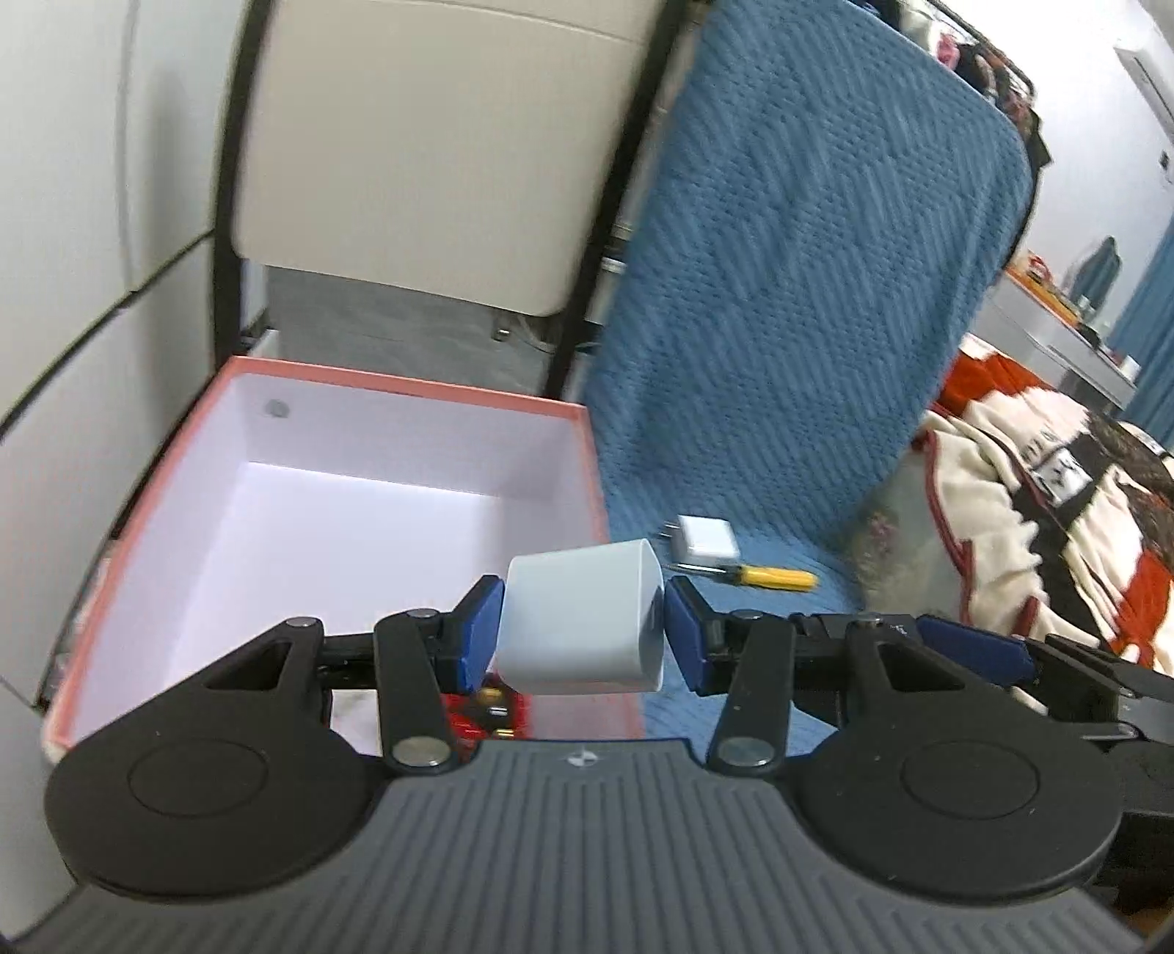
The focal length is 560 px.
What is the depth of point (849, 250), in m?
0.429
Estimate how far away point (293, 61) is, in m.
0.314
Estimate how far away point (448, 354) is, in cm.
151.5
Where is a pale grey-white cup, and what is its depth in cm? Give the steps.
Pixel: (583, 616)
Edges: (575, 550), (580, 695)
Size in the image = sqrt((580 - 575)^2 + (695 - 550)^2) = 145 px
True size ≈ 3.7 cm
Depth = focal length * true size / size in the image = 560 * 3.7 / 145 = 14.3 cm
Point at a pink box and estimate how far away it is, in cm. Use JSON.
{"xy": [411, 388], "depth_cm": 45.8}
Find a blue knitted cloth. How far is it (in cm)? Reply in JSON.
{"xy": [808, 292], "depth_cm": 45.3}
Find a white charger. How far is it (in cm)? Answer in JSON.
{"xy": [704, 541], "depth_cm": 55.6}
